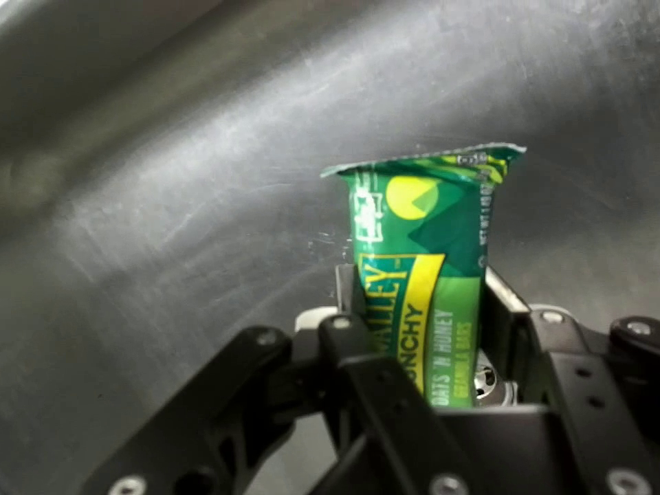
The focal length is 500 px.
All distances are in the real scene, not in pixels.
Query: Report the point-to-point distance between the spot at column 2, row 54 and the spot at column 167, row 268. Reply in plain English.
Result: A string stretched from the spot at column 2, row 54 to the spot at column 167, row 268 would measure 16.0 centimetres.
Query: I need to know: is the spot at column 646, row 381 nearer the camera than the spot at column 655, row 98 is? Return a boolean.
Result: True
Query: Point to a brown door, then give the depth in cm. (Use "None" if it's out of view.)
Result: None
Query: please estimate depth for the green bar
Reply in plain English. (Use "None" if it's out of view.)
Result: Seen from the camera, the green bar lies at a depth of 15.0 centimetres.
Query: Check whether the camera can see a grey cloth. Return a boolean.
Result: False
